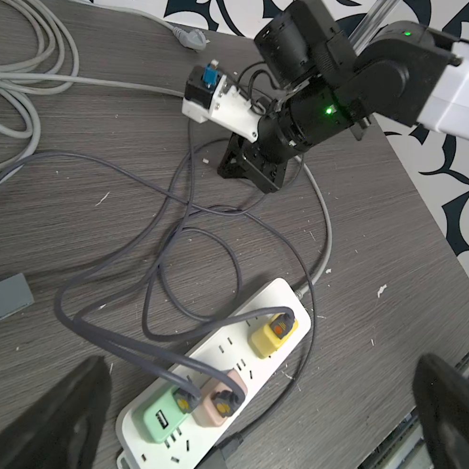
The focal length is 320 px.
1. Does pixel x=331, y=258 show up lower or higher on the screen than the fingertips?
In the image, pixel x=331, y=258 appears higher than the fingertips.
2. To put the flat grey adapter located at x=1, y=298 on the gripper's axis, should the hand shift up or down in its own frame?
To aim directly at the flat grey adapter located at x=1, y=298, the end effector must shift, in its own frame, down.
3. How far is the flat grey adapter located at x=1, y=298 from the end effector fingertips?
The fingertips are 0.289 metres from the flat grey adapter located at x=1, y=298.
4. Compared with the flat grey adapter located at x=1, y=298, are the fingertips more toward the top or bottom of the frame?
The fingertips are closer to the bottom edge than the flat grey adapter located at x=1, y=298.
